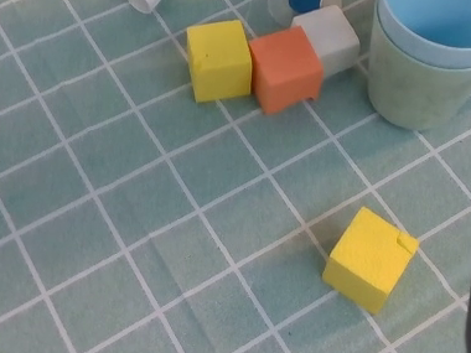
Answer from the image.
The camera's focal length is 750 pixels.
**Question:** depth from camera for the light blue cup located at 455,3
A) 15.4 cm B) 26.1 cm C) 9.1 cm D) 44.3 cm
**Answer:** D

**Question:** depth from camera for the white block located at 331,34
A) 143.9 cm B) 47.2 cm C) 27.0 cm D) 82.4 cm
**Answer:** B

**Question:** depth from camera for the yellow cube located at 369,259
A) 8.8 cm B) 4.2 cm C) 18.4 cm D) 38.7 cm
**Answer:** D

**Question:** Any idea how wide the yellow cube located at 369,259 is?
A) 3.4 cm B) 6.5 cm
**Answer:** A

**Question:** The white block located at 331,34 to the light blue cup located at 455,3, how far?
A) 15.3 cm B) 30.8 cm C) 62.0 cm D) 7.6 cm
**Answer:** D

